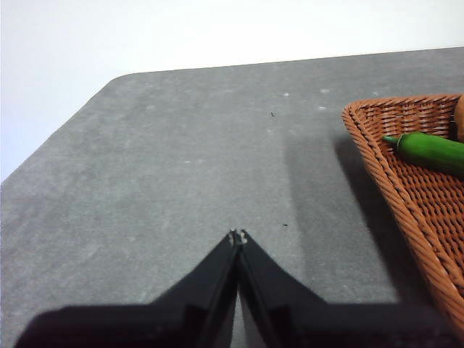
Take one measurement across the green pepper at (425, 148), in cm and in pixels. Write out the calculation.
Physical size ~ 3.1 cm
Opposite edges: (421, 165), (430, 135)
Apparent size = sqrt((430 - 421)**2 + (165 - 135)**2) = 31 px
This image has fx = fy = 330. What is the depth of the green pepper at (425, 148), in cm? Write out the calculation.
Distance = focal length * physical size / apparent size = 330 * 3.1 / 31 = 33.0 cm
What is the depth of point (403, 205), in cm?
21.8
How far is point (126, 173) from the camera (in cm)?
39.6
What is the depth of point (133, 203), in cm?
34.7
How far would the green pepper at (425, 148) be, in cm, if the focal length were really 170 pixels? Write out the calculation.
Distance = focal length * physical size / apparent size = 170 * 3.1 / 31 = 17.0 cm
